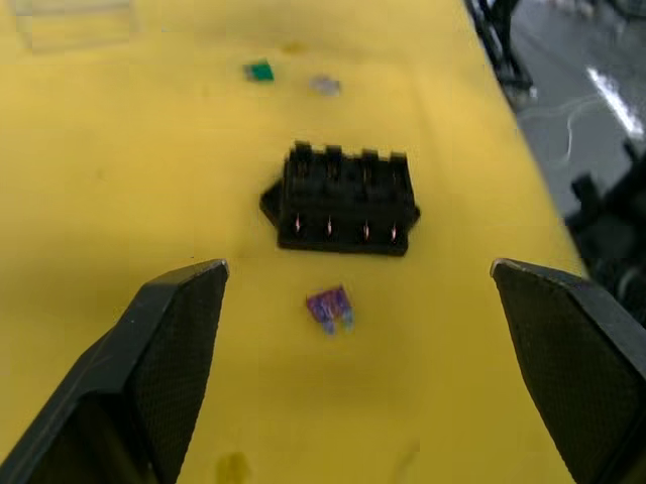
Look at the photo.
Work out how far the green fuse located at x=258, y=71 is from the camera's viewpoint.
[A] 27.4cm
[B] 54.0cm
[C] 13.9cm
A
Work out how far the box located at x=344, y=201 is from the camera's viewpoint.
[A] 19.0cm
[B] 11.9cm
A
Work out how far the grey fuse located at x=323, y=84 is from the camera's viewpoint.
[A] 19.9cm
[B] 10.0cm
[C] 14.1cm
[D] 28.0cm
D
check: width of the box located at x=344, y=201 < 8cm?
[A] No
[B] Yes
B
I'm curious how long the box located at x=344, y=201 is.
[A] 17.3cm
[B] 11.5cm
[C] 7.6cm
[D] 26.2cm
C
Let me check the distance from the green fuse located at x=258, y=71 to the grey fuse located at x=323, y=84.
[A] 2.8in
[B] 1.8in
B
